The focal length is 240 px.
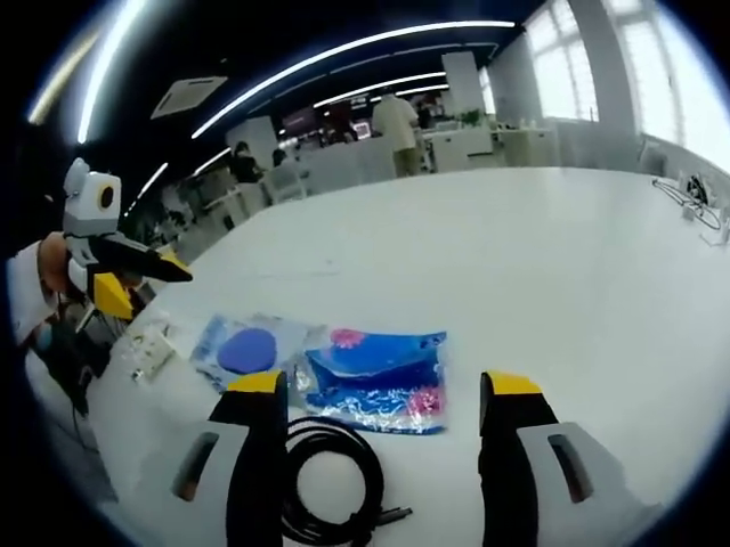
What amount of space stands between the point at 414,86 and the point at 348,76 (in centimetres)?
146.2

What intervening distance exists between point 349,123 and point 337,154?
2.26m

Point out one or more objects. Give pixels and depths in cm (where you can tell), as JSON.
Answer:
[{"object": "blue patterned packet", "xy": [378, 367], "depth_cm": 20.5}, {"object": "small flat card", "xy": [148, 348]}, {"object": "cable", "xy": [331, 480]}, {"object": "disc packet", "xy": [251, 350], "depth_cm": 26.6}]

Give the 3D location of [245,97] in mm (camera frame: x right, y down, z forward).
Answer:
(-2443, -3107, 3127)

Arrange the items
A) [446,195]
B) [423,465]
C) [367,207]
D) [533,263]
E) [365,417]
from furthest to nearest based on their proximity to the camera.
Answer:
[367,207] → [446,195] → [533,263] → [365,417] → [423,465]

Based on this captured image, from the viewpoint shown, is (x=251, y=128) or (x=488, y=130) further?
(x=251, y=128)

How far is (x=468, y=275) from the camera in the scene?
31.4cm

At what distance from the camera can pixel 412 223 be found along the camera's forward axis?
49.6cm

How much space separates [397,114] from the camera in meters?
2.16

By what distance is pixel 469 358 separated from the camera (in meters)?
0.21

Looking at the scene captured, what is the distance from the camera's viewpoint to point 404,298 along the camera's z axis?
30.9cm

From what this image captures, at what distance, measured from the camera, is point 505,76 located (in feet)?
11.33

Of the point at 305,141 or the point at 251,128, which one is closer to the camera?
the point at 305,141

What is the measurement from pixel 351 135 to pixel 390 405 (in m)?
2.70

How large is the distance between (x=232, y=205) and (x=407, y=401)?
459.7cm

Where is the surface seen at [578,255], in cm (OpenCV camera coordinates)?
(30.7, -1.5, 27.5)

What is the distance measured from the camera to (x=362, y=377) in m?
0.20

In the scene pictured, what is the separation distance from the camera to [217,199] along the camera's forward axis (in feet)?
13.77
